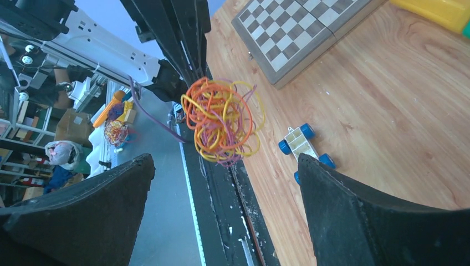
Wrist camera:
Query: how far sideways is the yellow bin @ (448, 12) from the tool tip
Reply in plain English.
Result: Estimate: 28.3 cm to the right.
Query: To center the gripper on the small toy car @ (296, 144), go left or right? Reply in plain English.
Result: From what I can see, right.
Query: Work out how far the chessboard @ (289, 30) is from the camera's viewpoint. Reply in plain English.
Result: The camera is 50.0 cm from the chessboard @ (289, 30).
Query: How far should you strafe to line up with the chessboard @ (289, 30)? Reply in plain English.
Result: 12.5 cm to the right.
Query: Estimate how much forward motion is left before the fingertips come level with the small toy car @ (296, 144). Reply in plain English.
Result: About 16.1 cm.
